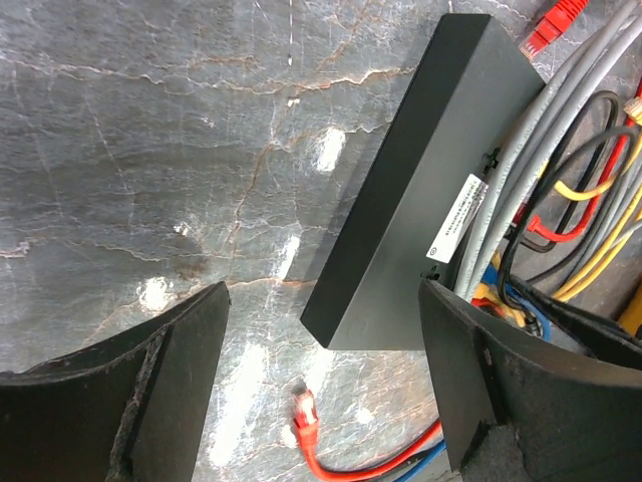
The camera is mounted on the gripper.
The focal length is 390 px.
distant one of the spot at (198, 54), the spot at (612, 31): The spot at (612, 31)
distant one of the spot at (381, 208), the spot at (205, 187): The spot at (381, 208)
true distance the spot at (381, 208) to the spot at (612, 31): 0.146 m
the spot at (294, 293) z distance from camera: 0.194 m
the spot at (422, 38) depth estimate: 0.171 m
